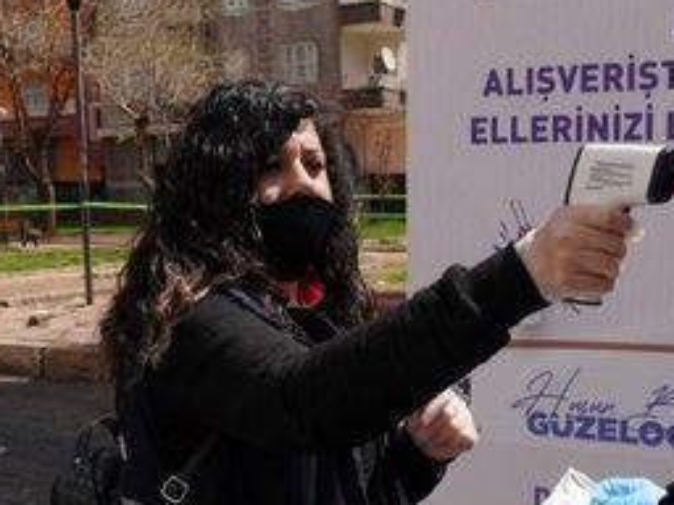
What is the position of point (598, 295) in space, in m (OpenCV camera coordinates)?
(0.34, 0.06, 1.47)

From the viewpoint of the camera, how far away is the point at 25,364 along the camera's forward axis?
10080mm

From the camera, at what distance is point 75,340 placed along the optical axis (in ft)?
34.6

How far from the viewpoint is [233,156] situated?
181 cm

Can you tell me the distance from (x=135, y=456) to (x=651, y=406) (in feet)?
6.11

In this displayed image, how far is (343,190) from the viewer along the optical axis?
6.57 feet

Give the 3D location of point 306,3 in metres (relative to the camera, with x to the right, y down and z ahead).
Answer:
(-0.98, -8.55, 40.01)

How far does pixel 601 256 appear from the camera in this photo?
4.63 ft

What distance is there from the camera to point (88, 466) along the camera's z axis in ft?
6.21

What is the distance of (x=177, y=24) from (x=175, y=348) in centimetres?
3056

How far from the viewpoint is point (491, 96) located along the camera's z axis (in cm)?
339

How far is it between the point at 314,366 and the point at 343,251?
1.63 ft

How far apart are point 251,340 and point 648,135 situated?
1861mm

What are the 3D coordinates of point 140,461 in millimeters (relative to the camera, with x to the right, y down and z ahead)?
(-296, 320, 1764)

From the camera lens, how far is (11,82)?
26.9 meters

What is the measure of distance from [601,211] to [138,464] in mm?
817

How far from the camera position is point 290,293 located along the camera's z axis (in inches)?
74.0
